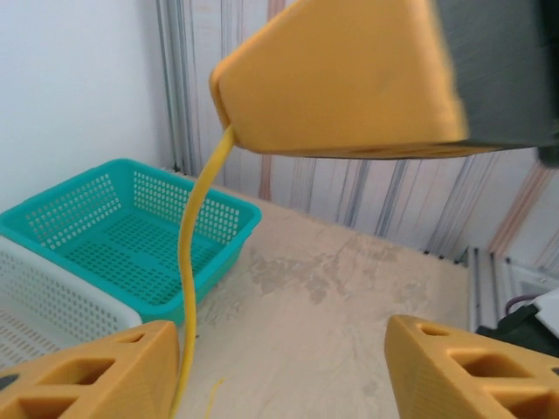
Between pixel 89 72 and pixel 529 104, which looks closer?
pixel 529 104

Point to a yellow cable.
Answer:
(185, 234)

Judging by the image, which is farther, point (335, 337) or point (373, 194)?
point (373, 194)

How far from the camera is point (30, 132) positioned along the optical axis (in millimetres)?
595

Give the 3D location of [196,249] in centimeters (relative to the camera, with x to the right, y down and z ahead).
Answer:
(-14.8, 7.8, 63.8)

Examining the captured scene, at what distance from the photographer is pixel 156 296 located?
0.546 metres

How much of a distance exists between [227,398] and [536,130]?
1.503 ft

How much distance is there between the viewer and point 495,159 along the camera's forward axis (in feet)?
1.985

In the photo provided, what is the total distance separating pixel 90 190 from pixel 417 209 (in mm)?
659

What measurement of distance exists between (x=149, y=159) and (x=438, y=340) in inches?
36.70

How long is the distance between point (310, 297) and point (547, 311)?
1.036ft

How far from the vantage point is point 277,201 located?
86.6 centimetres

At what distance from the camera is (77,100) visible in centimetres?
66.1

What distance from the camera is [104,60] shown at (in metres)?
0.692

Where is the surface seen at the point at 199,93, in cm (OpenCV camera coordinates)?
(-18.0, -26.8, 80.2)

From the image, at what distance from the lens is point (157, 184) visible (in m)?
0.671

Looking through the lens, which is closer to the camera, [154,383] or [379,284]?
[154,383]

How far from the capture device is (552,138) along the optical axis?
7.4cm
